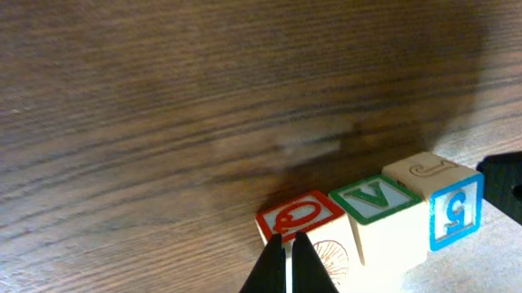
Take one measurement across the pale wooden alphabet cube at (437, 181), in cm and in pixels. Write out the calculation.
True size: about 4.1 cm
Edge pixels: (419, 153), (470, 233)
Apparent size = sqrt((470 - 419)^2 + (233 - 153)^2) = 95 px
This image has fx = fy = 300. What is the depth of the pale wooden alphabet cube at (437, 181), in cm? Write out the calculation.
Distance from the camera = focal length * true size / apparent size = 300 * 4.1 / 95 = 12.9 cm
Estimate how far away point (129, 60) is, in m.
0.094
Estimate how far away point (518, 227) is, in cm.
20.3
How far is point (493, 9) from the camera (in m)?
0.141
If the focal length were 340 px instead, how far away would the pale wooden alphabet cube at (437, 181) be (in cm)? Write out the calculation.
Distance from the camera = focal length * true size / apparent size = 340 * 4.1 / 95 = 14.7 cm
